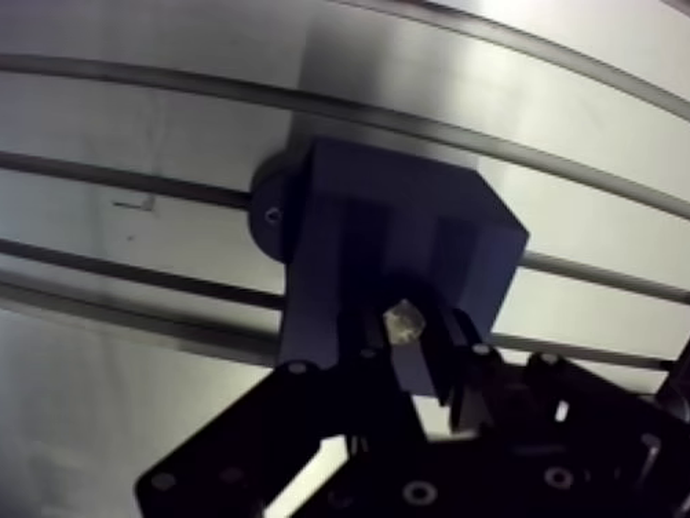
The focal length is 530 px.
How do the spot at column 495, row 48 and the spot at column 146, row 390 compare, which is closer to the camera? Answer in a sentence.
Between the spot at column 495, row 48 and the spot at column 146, row 390, the one more in the foreground is the spot at column 495, row 48.
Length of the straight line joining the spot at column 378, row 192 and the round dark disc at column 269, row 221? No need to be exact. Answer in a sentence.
The round dark disc at column 269, row 221 lies at a distance from the spot at column 378, row 192 of about 3 inches.
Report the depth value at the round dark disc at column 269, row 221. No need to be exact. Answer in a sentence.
The camera is separated from the round dark disc at column 269, row 221 by 9 inches.
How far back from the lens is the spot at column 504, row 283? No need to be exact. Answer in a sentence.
The spot at column 504, row 283 lies at roughly 7 inches from the camera.
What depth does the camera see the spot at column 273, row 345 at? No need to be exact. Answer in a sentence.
The camera sees the spot at column 273, row 345 at a depth of 11 inches.
